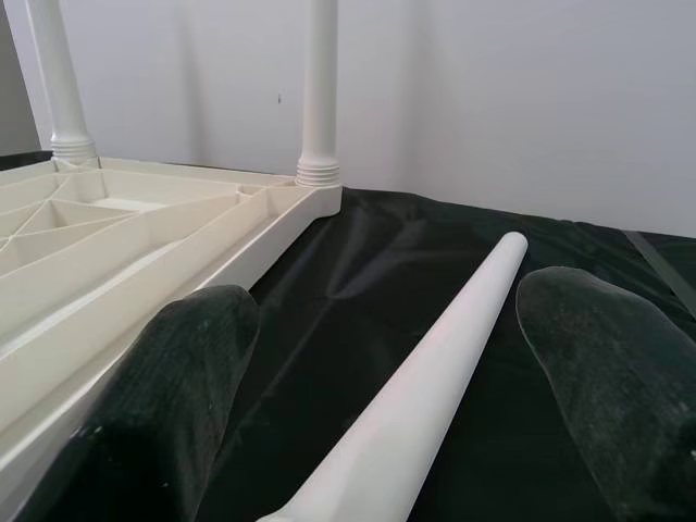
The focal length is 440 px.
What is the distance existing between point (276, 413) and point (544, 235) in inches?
14.14

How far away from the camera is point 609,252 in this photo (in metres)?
0.421

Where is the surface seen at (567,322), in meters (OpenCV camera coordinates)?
(0.039, 0.012, 0.079)

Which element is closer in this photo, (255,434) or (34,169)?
(255,434)

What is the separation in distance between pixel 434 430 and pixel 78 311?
0.172 m

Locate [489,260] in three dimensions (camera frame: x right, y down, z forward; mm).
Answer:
(104, 5, 323)

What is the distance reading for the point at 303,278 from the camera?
33.6 centimetres

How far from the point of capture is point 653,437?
59 millimetres

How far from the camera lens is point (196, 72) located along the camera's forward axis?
2.093 ft

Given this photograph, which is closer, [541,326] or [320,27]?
[541,326]

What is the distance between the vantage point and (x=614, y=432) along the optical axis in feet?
0.218

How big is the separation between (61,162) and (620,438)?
0.584 metres

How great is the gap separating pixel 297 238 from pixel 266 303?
0.404 feet

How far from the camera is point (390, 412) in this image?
7.00 inches

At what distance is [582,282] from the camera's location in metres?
0.081

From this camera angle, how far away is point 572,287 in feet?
0.265

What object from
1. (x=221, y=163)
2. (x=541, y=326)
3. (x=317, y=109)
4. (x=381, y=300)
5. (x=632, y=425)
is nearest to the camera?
(x=632, y=425)

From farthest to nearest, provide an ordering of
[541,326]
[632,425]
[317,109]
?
[317,109] → [541,326] → [632,425]

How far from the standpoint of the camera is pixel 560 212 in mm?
480

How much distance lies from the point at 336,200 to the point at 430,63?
199 mm

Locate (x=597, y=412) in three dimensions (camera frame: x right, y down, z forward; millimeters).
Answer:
(40, 26, 70)

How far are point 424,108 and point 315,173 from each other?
167 mm

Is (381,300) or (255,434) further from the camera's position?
(381,300)
